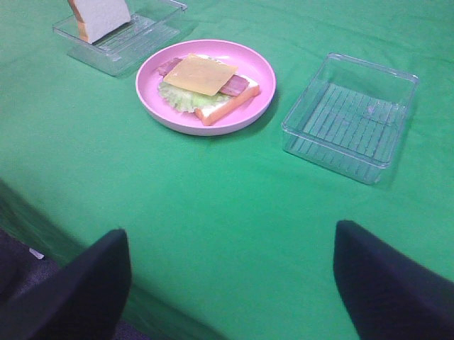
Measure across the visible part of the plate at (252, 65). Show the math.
Real size: about 19.9 cm
Opposite edges: (136, 87), (274, 87)
Size in the image = 274 - 136 = 138 px
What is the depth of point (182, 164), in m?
0.453
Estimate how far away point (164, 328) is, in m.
0.386
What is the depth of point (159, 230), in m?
0.392
